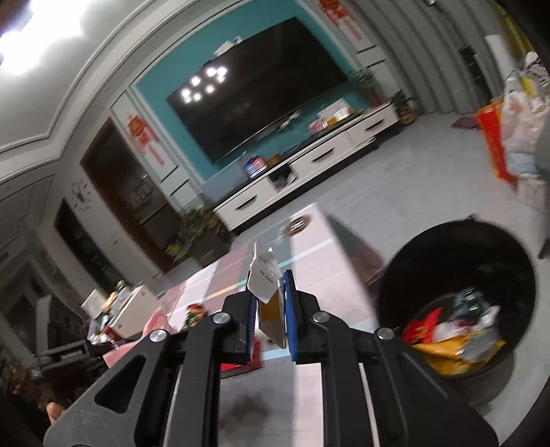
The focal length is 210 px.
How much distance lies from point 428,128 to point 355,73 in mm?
933

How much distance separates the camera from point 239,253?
62.8 cm

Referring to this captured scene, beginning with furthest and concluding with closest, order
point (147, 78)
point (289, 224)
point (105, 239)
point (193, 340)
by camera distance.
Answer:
point (105, 239), point (147, 78), point (289, 224), point (193, 340)

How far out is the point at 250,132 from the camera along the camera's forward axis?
76.74 inches

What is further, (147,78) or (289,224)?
(147,78)

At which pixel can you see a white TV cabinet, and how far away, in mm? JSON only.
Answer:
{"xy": [309, 168], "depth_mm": 1854}

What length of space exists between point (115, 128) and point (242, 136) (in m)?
1.712

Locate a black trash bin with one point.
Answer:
[457,299]

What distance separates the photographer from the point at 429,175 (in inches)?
38.69

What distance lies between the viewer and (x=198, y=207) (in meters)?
2.272

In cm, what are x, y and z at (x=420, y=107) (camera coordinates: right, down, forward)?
(173.2, -135.5, 174.8)

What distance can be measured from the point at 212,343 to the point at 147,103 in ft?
8.535

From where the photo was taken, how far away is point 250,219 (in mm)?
2079

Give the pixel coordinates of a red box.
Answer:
(495, 144)

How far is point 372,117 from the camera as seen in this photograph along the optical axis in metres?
1.651

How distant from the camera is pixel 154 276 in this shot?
9.041 feet

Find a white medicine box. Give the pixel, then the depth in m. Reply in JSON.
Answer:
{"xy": [262, 280], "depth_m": 0.097}

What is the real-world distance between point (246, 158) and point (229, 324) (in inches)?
78.06

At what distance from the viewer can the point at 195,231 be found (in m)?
2.162

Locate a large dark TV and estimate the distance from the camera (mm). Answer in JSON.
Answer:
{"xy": [254, 89], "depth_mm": 1768}

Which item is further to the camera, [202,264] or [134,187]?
[134,187]

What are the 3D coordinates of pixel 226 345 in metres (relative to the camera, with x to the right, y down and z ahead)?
(-0.017, 0.045, 0.069)
